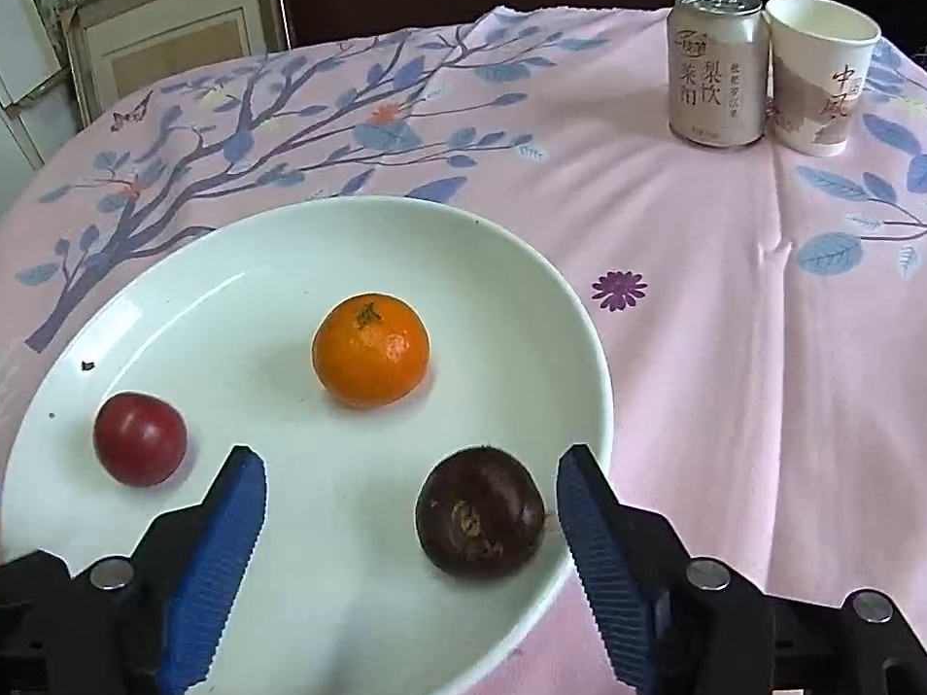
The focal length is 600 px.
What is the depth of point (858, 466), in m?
0.17
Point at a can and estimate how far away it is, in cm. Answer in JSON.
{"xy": [720, 53], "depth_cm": 28.5}
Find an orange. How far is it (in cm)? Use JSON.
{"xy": [369, 342], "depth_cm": 22.2}
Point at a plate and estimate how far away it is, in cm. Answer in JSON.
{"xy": [348, 637], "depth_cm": 17.7}
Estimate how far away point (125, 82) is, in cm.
125.8
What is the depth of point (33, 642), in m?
0.06
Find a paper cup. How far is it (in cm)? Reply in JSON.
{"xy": [823, 45], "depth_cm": 24.6}
